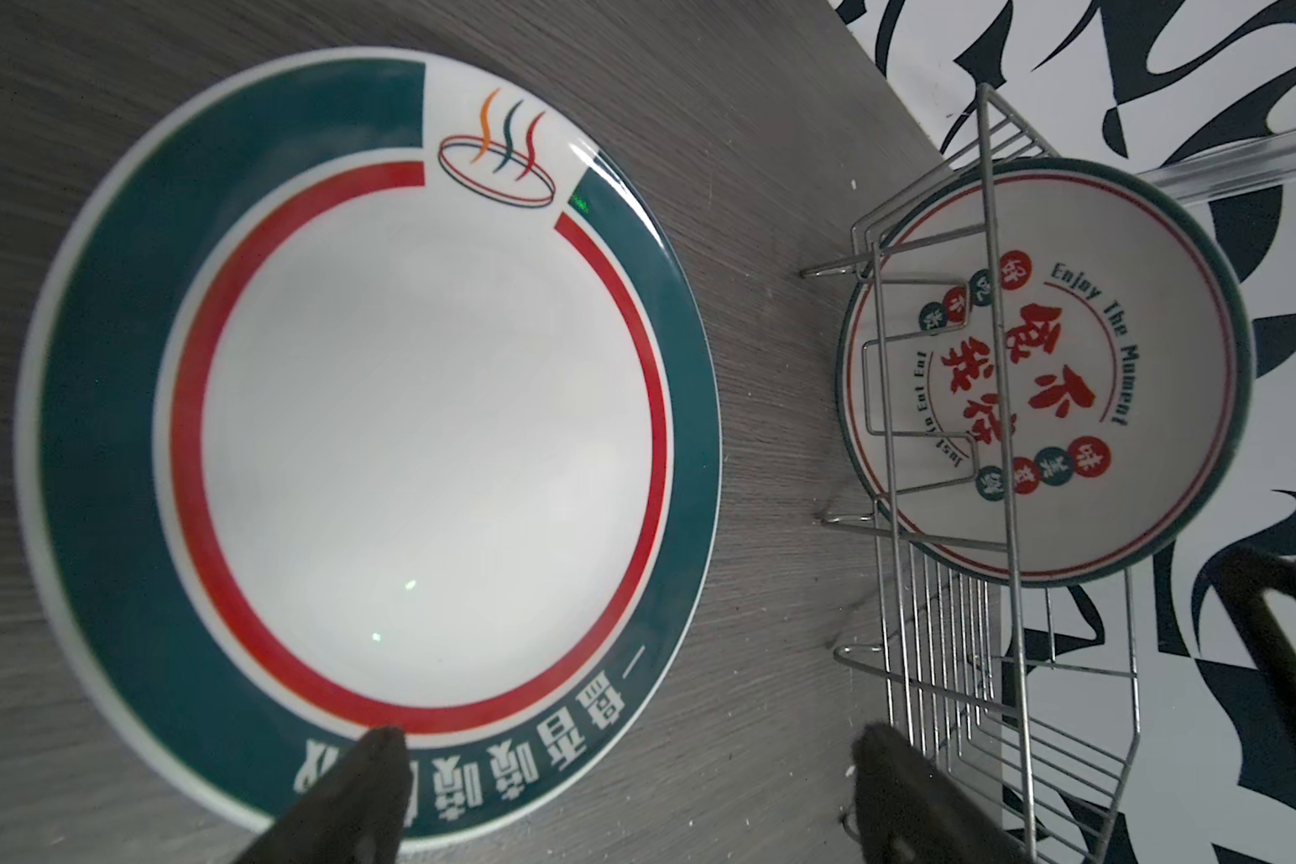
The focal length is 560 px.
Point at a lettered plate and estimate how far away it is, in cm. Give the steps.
Position in the image: (372, 438)
Edge pixels: (17, 402), (718, 484)
Span in the image = sqrt((718 - 17)^2 + (484 - 402)^2) = 706 px
Physical span: about 20.5 cm
Distance = focal length * physical span / span in the image = 560 * 20.5 / 706 = 16.3 cm
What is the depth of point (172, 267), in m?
0.122
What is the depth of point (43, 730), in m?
0.124
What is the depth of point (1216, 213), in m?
0.602
